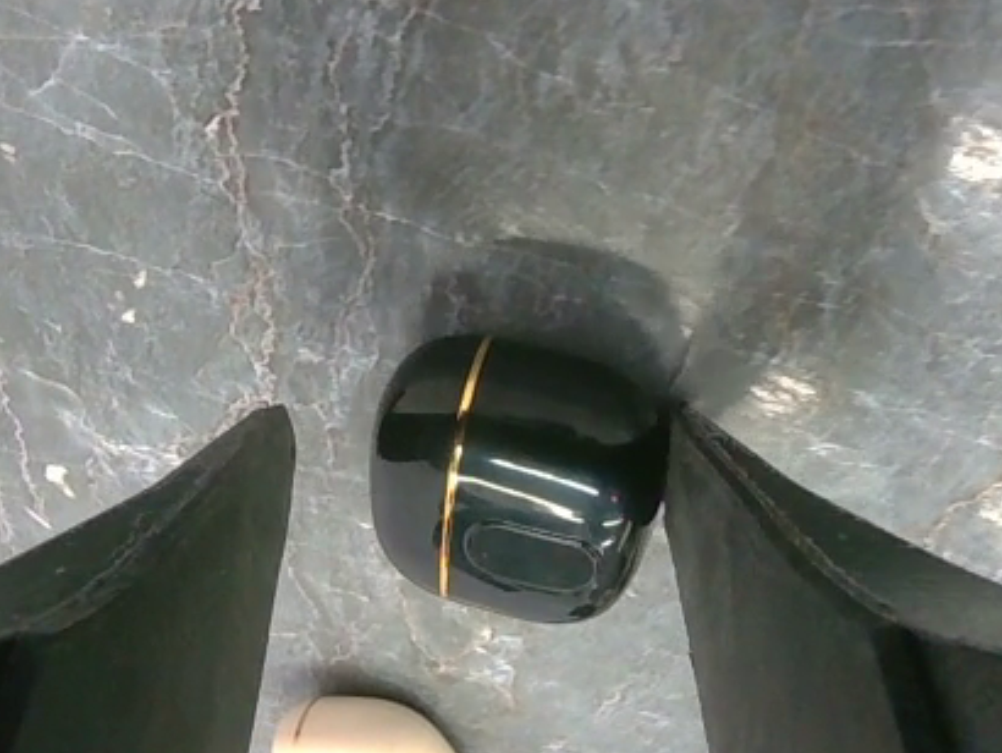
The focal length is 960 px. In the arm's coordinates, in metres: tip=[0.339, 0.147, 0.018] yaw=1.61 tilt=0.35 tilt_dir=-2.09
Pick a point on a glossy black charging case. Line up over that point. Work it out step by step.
Glossy black charging case: at (519, 477)
Going straight down, the gripper lands at: (476, 428)
Offset right in the image ≈ 0.010 m
Offset up in the image ≈ 0.006 m, ignoring height (the point only appears below the landing spot because of the viewpoint)
Image right, in the arm's axes = (cos(yaw), sin(yaw)) = (cos(1.61), sin(1.61)) = (-0.039, 0.999)
Image up, in the arm's axes = (-sin(yaw), cos(yaw)) = (-0.999, -0.039)
Move = offset right * image right + offset up * image up = 0.010 * (-0.039, 0.999) + 0.006 * (-0.999, -0.039) = (-0.006, 0.010) m
Target = tip + move = (0.339, 0.147) + (-0.006, 0.010) = (0.333, 0.157) m
Distance to move = sqrt((-0.006)^2 + 0.010^2) = 0.012 m
Lined up before moving (within 0.02 m)? 0.012 < 0.02, so yes
